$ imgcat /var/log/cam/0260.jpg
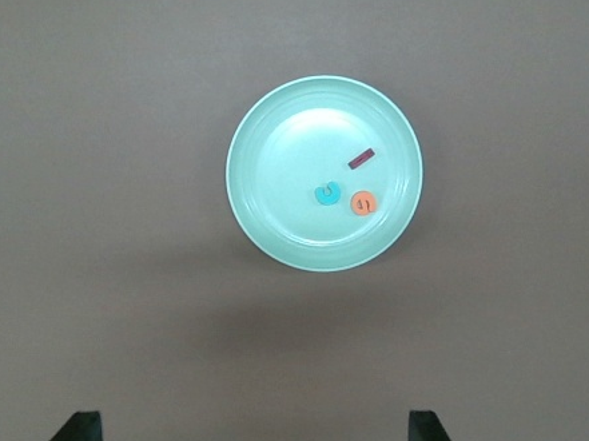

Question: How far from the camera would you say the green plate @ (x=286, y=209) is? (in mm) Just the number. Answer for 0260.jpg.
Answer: 548

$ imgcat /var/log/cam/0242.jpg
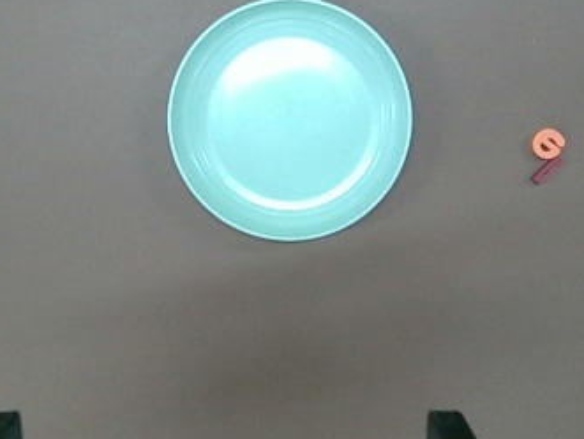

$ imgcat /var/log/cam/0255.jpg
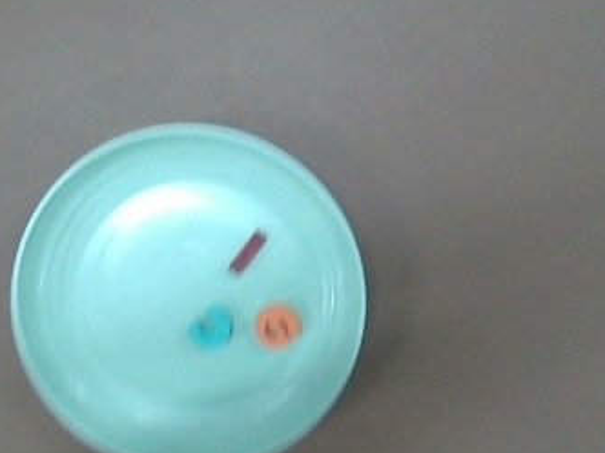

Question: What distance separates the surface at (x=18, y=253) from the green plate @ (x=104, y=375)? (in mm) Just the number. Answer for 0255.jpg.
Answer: 87

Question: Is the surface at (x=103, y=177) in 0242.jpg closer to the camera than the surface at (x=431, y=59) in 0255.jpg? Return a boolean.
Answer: False

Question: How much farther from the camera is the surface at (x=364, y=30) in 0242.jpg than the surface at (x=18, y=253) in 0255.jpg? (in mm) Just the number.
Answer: 160

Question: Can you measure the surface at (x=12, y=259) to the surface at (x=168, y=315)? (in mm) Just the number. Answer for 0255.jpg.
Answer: 98

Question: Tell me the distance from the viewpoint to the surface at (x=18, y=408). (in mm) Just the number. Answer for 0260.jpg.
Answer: 586

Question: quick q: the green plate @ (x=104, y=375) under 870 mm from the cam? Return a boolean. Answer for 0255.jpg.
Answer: True

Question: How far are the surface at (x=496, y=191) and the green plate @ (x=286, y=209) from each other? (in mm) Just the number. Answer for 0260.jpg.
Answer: 225

